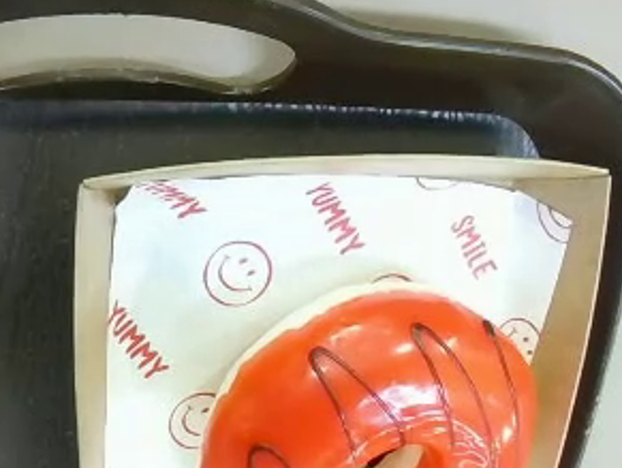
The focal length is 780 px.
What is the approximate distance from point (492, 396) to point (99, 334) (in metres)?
0.101

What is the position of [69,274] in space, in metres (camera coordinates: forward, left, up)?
(0.194, 0.062, -0.010)

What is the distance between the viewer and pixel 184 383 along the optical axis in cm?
20.1

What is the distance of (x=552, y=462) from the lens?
0.722ft

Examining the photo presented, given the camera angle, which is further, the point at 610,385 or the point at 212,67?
the point at 610,385

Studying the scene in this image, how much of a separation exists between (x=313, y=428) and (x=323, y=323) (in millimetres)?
25

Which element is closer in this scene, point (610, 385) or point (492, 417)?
point (492, 417)

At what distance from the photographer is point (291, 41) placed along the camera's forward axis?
0.576 ft

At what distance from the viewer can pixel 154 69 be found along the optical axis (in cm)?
18.6

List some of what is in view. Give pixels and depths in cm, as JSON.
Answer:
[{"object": "red donut", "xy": [379, 417], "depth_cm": 18.2}]

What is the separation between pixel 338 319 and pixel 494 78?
0.076 m

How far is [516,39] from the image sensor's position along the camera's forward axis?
8.64 inches

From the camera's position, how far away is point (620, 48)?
0.761ft

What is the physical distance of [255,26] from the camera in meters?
0.168

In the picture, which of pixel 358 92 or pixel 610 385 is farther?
pixel 610 385

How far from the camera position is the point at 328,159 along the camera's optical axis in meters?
0.190

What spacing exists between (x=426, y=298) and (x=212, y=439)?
6.4 centimetres

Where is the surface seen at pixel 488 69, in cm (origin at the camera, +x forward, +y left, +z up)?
(19.7, -4.7, 4.3)
